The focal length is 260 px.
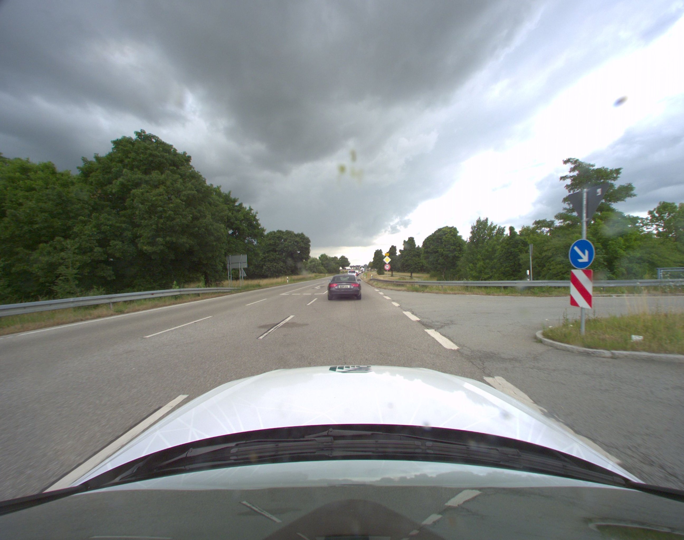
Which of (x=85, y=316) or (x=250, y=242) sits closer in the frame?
(x=85, y=316)

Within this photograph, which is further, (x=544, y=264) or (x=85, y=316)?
(x=544, y=264)

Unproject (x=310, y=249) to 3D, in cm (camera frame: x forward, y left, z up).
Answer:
(5559, 783, 408)

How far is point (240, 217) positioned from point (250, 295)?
639 inches

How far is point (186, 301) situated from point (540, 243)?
27900 mm

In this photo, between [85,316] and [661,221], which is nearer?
[85,316]

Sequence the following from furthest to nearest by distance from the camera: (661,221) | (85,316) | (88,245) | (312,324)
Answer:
(661,221) > (88,245) > (85,316) > (312,324)

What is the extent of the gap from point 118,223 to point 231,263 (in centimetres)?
971

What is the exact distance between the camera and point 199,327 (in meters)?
7.15

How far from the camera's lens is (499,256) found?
28050mm

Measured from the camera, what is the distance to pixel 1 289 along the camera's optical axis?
7.96 m

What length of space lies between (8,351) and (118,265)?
16386 mm

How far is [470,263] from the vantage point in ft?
123

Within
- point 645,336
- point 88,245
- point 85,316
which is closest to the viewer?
point 645,336

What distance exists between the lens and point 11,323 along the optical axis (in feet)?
23.8

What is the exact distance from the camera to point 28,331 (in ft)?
23.0

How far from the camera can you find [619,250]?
14.9m

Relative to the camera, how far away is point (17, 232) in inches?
544

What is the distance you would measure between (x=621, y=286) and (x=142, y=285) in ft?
94.3

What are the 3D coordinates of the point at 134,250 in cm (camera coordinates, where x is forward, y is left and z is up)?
(1600, 1329, 111)

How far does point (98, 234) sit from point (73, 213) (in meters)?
1.70

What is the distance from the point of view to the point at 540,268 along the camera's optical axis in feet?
77.4

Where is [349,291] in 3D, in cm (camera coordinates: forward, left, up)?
(1281, -13, -113)
